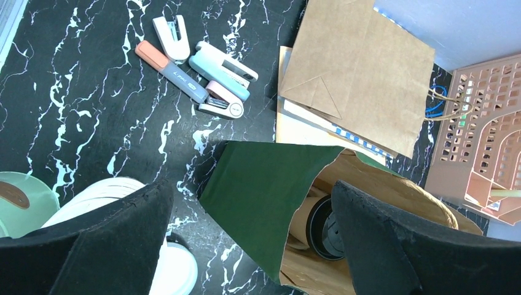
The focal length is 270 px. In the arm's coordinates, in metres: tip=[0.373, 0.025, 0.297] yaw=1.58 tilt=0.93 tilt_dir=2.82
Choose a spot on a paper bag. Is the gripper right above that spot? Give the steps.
Paper bag: at (357, 76)
Where the gripper would land: (178, 158)
Error right in the picture ≈ 0.319 m
Error up in the picture ≈ 0.150 m
Picture right, in the arm's axes = (cos(yaw), sin(yaw)) = (cos(1.58), sin(1.58)) = (-0.009, 1.000)
Picture up, in the arm's axes = (-sin(yaw), cos(yaw)) = (-1.000, -0.009)
Move = error right · picture right + error up · picture up = 0.319 · (-0.009, 1.000) + 0.150 · (-1.000, -0.009) = (-0.153, 0.318) m
Target = tip + move = (0.373, 0.025) + (-0.153, 0.318) = (0.220, 0.343) m
Distance to move = √((-0.153)² + 0.318²) = 0.353 m
Lined up (within 0.02 m)? 0.353 ≥ 0.02, so no
